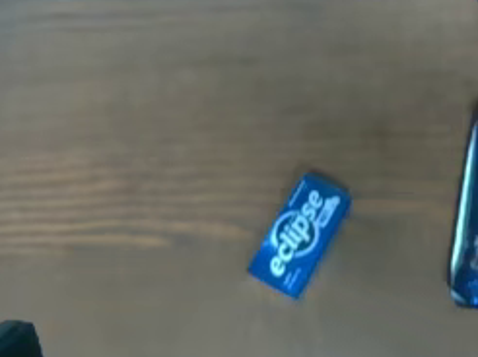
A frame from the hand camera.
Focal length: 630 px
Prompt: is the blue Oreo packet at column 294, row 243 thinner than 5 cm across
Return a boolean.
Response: True

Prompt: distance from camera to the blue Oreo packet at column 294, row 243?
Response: 41.9 cm.

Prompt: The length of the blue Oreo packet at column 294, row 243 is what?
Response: 7.9 cm.

